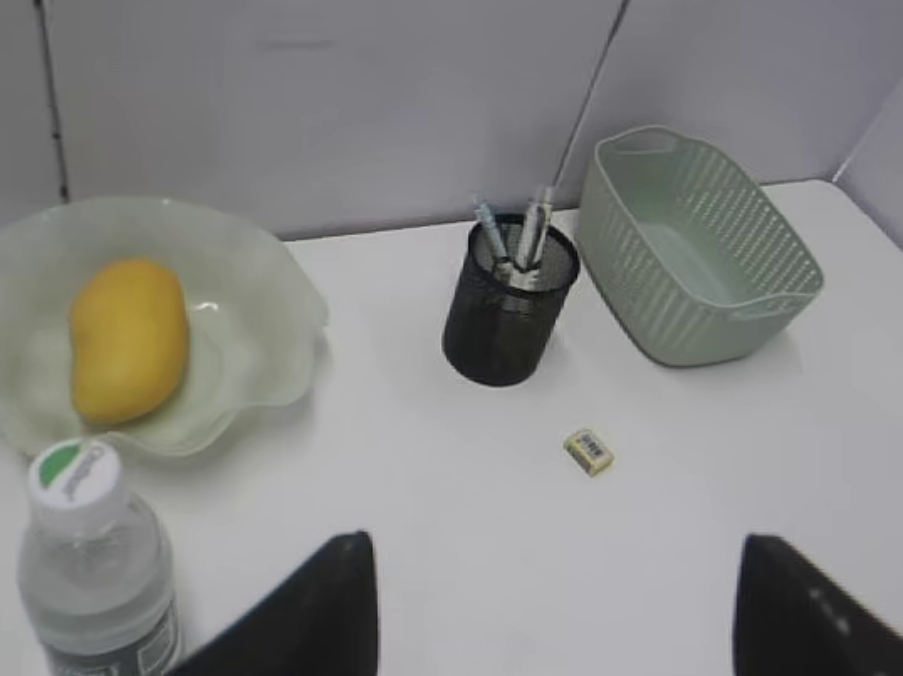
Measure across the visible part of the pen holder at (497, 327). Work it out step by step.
True size: about 7.3 cm
Edges: (455, 289), (555, 315)
Size in the image = sqrt((555 - 455)^2 + (315 - 289)^2) = 103 px
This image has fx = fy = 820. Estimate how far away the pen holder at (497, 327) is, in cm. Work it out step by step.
Distance from the camera = focal length * true size / size in the image = 820 * 7.3 / 103 = 58.1 cm
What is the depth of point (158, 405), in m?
0.504
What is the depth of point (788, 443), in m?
0.660
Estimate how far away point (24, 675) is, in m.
0.411
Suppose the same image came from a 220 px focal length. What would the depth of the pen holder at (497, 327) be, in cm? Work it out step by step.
Distance from the camera = focal length * true size / size in the image = 220 * 7.3 / 103 = 15.6 cm
